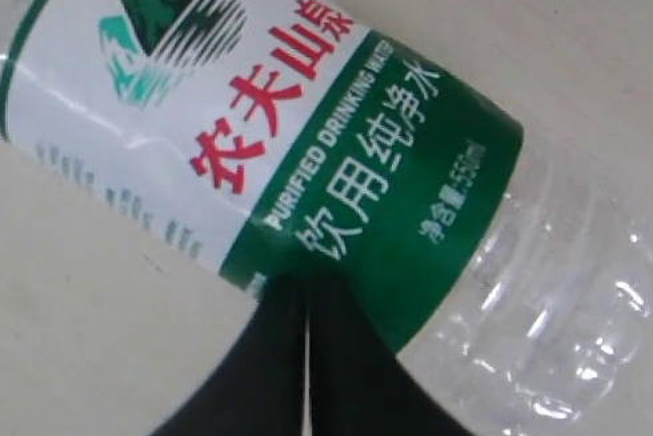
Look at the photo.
The bottle and the label, which one is more close to the robot fingers? Answer: bottle
